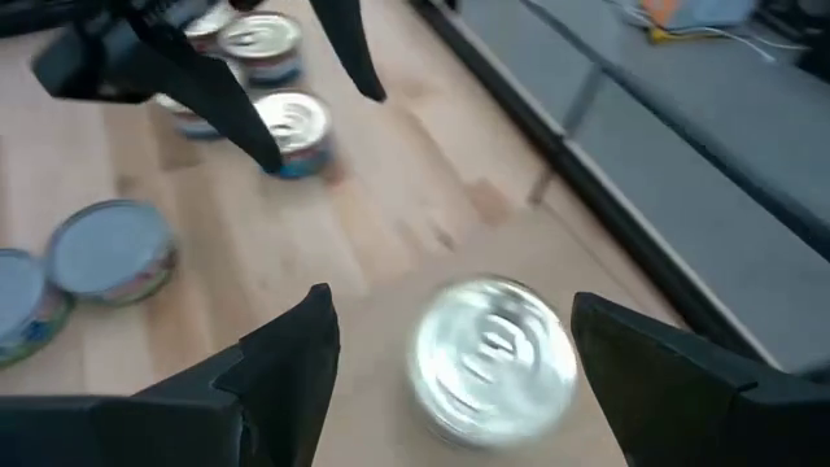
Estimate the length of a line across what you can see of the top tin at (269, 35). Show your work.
True size ≈ 8.8 cm
Edges: (219, 35), (300, 35)
Apparent size = 300 - 219 = 81 px
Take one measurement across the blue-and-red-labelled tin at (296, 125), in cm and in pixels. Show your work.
True size ≈ 8.8 cm
Edges: (285, 90), (313, 174)
Apparent size = √((313 - 285)² + (174 - 90)²) = 89 px
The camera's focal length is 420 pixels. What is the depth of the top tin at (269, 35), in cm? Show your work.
Distance from the camera = focal length × true size / apparent size = 420 × 8.8 / 81 = 45.6 cm
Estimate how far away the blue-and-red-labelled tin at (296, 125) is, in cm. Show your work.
Distance from the camera = focal length × true size / apparent size = 420 × 8.8 / 89 = 41.5 cm
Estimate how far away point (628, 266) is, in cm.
36.5
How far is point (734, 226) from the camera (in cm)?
146.3
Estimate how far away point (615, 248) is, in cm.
38.2
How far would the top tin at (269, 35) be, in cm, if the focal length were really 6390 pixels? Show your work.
Distance from the camera = focal length × true size / apparent size = 6390 × 8.8 / 81 = 694.2 cm
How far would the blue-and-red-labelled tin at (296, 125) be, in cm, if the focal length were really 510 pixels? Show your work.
Distance from the camera = focal length × true size / apparent size = 510 × 8.8 / 89 = 50.4 cm
